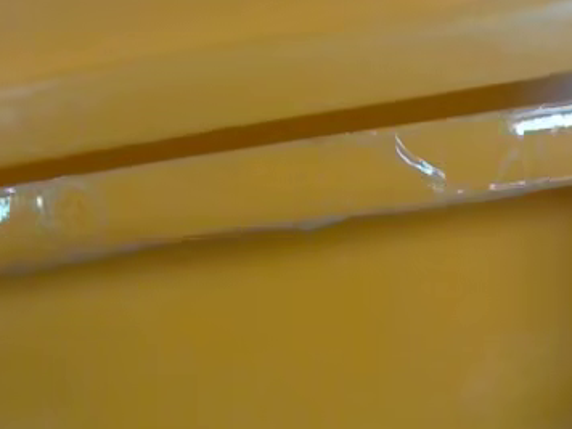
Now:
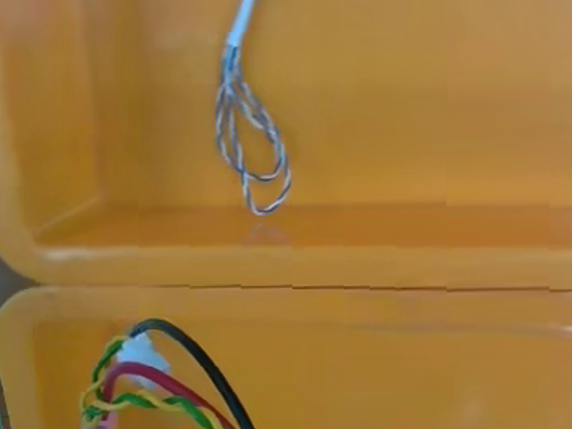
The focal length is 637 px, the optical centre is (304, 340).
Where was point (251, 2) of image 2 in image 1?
out of view
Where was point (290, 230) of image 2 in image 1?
out of view
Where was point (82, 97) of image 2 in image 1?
out of view
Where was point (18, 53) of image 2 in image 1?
out of view
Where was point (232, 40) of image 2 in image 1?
out of view
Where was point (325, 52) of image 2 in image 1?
out of view
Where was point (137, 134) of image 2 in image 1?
out of view
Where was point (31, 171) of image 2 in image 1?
out of view
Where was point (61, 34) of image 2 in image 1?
out of view
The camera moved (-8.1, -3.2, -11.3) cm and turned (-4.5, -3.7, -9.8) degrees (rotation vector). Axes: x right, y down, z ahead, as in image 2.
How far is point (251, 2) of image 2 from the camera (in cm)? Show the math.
Match in image 1: out of view, so can't triangulate
Estimated depth ≈ 26.0 cm
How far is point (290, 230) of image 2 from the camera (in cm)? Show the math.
Match in image 1: out of view, so can't triangulate
Estimated depth ≈ 25.4 cm
